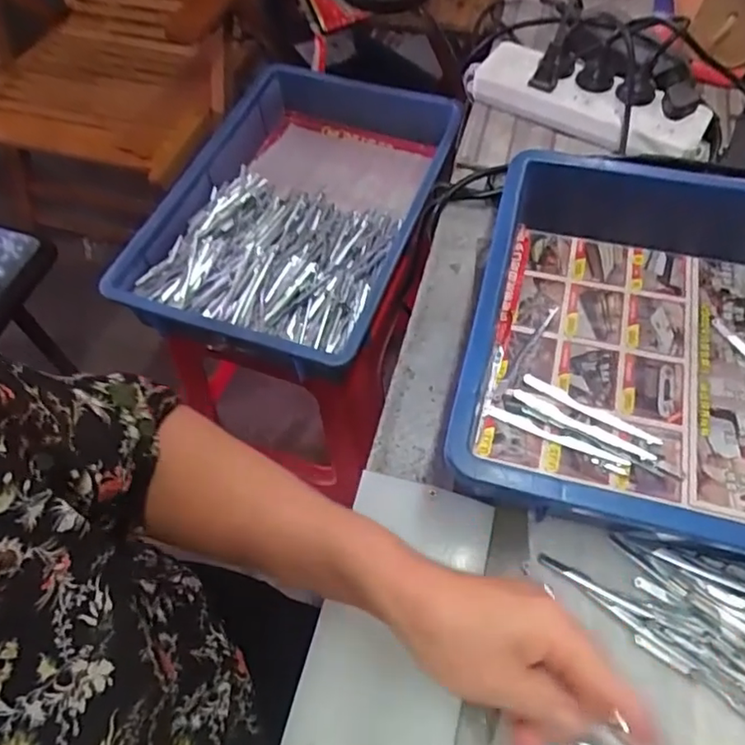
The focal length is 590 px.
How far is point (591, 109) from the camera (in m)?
0.586
